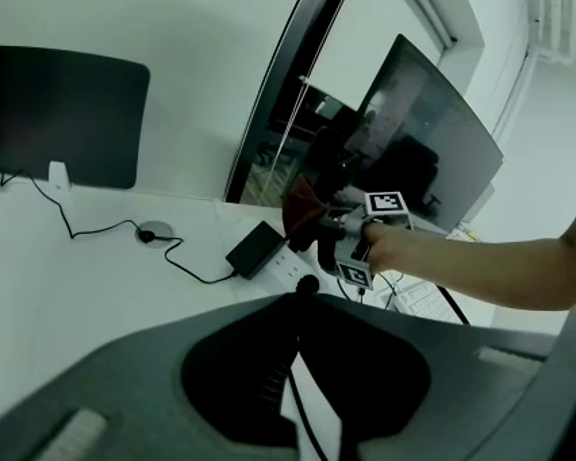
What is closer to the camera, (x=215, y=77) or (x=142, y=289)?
(x=142, y=289)

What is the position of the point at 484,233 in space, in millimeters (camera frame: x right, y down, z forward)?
(1940, 107, 1544)

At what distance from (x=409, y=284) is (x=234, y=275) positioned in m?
0.474

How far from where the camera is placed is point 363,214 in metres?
0.319

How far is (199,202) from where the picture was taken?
0.451m

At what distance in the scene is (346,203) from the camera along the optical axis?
44.0 cm

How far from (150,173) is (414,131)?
0.699 meters

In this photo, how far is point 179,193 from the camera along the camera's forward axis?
2.033 feet

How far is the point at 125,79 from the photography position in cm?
21.7

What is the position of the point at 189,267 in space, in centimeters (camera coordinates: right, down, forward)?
(-15.7, 6.2, 31.6)

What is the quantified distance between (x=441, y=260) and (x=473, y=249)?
43mm

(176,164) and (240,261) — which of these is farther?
(176,164)

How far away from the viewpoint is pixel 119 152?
0.950ft

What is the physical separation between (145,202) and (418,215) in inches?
27.24

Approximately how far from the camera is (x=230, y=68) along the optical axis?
1.401ft

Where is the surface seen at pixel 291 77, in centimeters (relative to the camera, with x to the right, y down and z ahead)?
(0.7, -51.1, 56.6)

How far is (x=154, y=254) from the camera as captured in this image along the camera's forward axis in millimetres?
301

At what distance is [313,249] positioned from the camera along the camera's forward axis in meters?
0.490

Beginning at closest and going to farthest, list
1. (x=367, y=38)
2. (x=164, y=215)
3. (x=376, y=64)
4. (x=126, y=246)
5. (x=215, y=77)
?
(x=126, y=246) → (x=164, y=215) → (x=215, y=77) → (x=367, y=38) → (x=376, y=64)

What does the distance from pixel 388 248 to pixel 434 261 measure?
6.6 centimetres

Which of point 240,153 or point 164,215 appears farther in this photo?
point 240,153

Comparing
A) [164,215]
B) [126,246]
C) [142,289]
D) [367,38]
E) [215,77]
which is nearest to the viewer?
[142,289]

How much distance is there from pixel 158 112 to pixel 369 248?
58.7 cm
